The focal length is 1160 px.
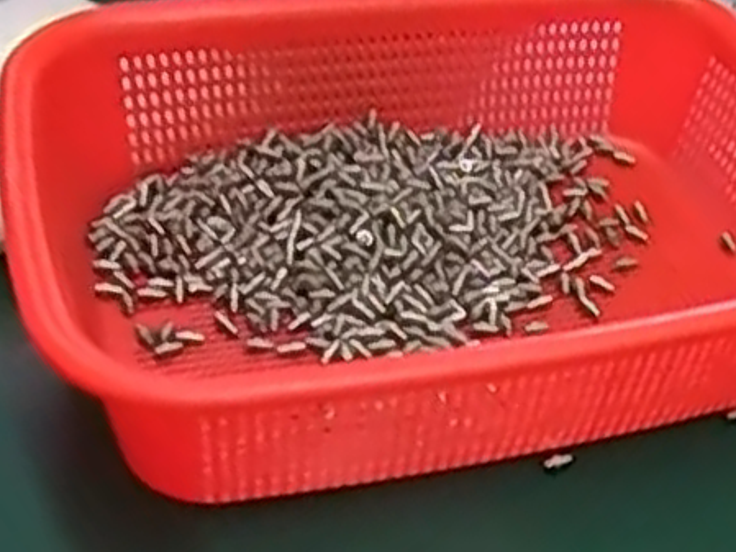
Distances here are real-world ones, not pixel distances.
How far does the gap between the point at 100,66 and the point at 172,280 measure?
0.277 feet

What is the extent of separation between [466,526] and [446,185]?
0.138 metres

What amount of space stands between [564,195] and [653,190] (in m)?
0.041

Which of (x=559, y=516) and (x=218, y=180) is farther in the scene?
(x=218, y=180)

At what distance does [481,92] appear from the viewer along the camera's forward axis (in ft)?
1.642

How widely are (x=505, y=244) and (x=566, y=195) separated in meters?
0.046

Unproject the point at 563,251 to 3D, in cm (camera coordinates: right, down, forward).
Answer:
(7.7, -1.0, 45.4)

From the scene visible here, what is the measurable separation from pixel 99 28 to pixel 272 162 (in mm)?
80

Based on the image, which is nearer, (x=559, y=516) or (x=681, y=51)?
(x=559, y=516)

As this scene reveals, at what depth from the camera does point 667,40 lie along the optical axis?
48.8cm

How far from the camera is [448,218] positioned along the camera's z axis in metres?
0.457

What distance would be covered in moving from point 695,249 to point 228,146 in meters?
0.193

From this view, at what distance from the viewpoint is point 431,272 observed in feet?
1.430

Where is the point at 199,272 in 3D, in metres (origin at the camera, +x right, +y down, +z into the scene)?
(-0.061, -0.001, 0.433)

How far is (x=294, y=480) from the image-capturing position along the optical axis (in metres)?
0.353

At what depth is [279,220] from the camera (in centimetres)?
44.8

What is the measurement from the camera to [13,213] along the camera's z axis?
0.352m

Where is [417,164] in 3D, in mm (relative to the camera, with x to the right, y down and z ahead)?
(20, -45, 472)

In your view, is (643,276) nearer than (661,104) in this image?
Yes

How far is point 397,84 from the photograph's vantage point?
49.0cm

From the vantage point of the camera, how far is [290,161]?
1.531 ft
